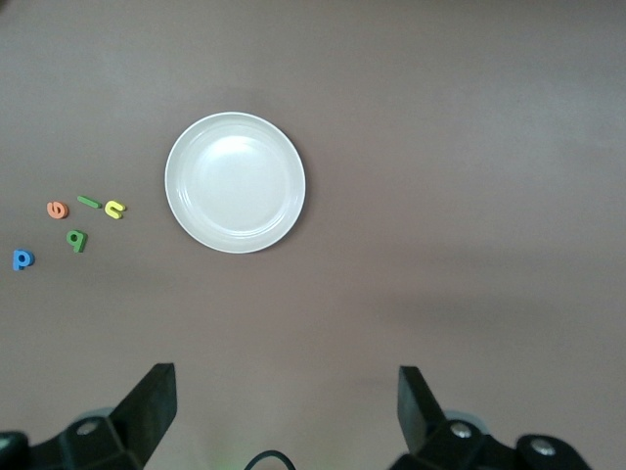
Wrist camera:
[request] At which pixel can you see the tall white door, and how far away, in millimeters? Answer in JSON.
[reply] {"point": null, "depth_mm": null}
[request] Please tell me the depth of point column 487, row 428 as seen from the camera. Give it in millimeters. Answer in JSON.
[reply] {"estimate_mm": 642}
